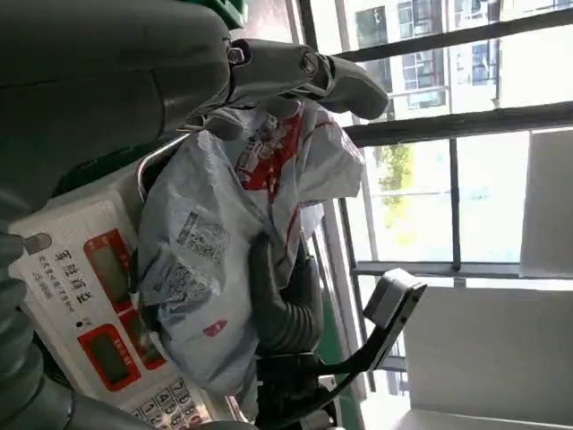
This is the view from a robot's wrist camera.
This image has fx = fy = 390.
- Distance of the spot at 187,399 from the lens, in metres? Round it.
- around 0.44 m
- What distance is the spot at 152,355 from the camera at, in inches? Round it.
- around 16 in
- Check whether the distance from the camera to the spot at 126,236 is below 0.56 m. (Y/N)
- Y
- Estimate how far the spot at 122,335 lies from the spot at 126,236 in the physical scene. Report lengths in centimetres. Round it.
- around 10 cm
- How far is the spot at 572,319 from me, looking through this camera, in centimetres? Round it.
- around 216 cm
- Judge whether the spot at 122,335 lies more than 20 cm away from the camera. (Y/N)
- Y
